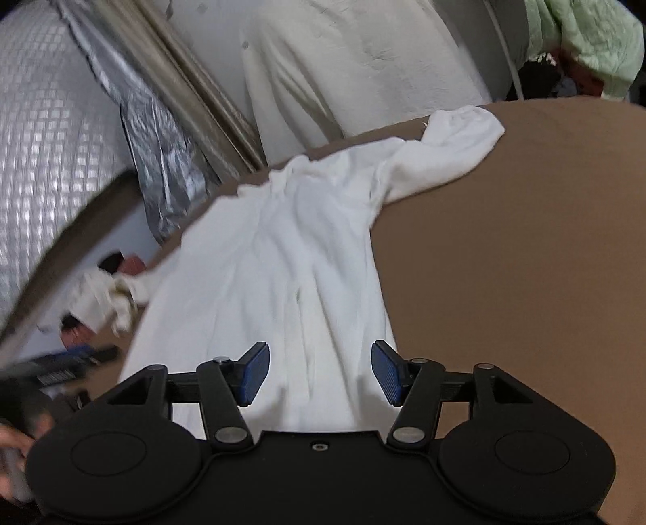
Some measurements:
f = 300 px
Query: From where this photo was taken, how far away is the silvery foil sheet at (x=162, y=141) (cm)?
Result: In this image, the depth of the silvery foil sheet at (x=162, y=141) is roughly 116.0 cm.
Query: How far off is the point at (x=349, y=114) from the silvery foil sheet at (x=162, y=141) (cm)?
Result: The silvery foil sheet at (x=162, y=141) and the point at (x=349, y=114) sit about 91.0 cm from each other.
Query: Based on this photo, what's the distance between the point at (x=91, y=170) and the point at (x=573, y=292) (cm)?
Result: Going straight from the point at (x=91, y=170) to the point at (x=573, y=292) covers 133.2 cm.
